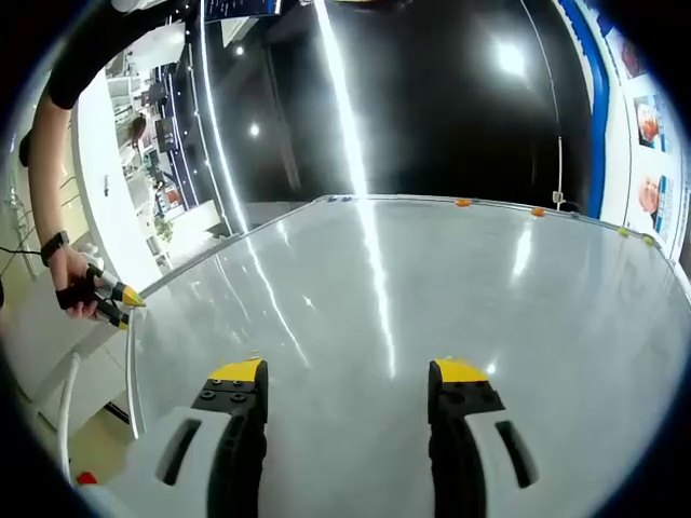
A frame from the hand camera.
### With pixel 516,116 as zero, what's the depth of pixel 370,173, in m?
1.01 m.

### Give me the range from the camera to pixel 296,178. (in m)
2.89 m.

### Please determine how far apart pixel 370,173 and pixel 244,394 are. (in m)
2.19 m.

### Of pixel 353,157 and pixel 219,193, which is a longer way from the camera?
Pixel 219,193.

